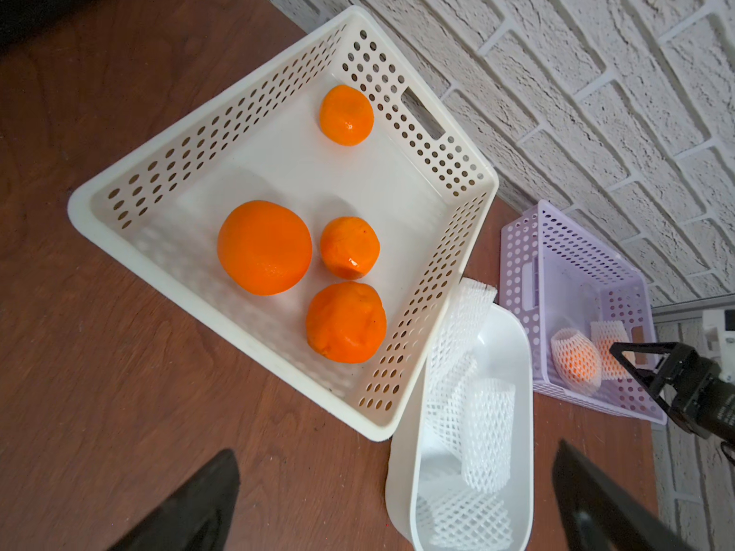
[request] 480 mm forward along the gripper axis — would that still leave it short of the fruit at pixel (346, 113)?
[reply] No.
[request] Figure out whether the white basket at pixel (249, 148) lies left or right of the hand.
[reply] left
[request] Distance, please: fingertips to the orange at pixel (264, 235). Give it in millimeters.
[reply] 215
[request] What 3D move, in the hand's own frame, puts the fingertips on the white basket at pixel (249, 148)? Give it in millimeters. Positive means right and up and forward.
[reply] -154, 48, 287
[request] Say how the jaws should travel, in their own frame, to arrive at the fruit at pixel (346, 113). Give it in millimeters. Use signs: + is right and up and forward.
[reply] -57, 78, 331
